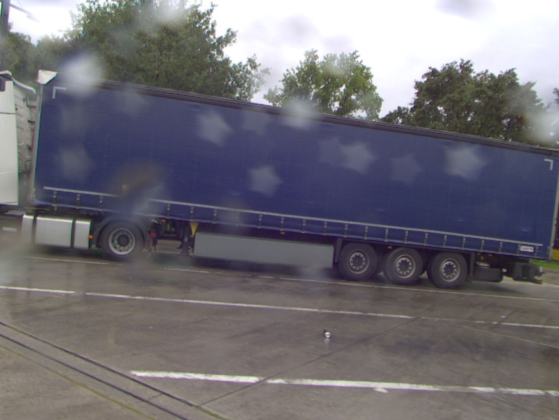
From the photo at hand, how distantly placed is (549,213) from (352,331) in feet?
21.0

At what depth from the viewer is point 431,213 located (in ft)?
42.4

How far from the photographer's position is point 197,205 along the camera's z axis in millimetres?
11696

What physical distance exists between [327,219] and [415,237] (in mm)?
2384

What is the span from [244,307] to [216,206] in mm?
4358

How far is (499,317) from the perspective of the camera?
958 cm

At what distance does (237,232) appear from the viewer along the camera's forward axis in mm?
12510

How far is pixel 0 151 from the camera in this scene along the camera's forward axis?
10.9 metres

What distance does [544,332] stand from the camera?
8.64 m

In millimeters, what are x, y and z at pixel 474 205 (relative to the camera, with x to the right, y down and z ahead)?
(5179, -114, 13249)

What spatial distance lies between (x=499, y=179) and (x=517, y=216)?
1121 mm

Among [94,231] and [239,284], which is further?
[94,231]

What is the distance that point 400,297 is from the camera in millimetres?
10722

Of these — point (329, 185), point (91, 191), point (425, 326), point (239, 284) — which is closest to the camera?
point (425, 326)

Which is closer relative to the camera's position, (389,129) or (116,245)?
(116,245)

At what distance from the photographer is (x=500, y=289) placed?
14179 mm

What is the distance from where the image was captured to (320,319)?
7673mm

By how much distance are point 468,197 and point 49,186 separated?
34.3 ft

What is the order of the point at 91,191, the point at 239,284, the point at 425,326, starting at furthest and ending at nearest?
the point at 91,191
the point at 239,284
the point at 425,326

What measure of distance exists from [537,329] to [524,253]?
5389mm

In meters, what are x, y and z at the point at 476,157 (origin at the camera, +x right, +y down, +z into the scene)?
(5.23, -1.33, 13.26)

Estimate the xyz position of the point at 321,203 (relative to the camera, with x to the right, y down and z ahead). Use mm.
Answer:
(1035, -146, 12391)

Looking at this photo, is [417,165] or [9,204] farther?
[417,165]
